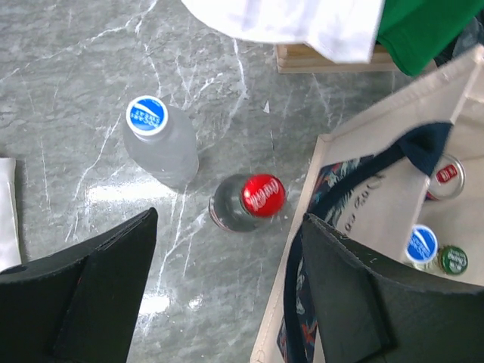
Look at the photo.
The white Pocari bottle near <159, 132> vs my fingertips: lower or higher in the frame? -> Higher
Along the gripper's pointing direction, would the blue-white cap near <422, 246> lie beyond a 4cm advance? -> No
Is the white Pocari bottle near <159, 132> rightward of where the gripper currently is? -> No
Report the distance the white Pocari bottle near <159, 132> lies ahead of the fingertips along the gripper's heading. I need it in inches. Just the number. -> 3.2
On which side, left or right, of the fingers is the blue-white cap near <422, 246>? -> right
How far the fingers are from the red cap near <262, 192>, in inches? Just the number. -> 1.4
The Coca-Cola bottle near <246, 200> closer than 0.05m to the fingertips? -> Yes
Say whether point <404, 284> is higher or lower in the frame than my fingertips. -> Lower
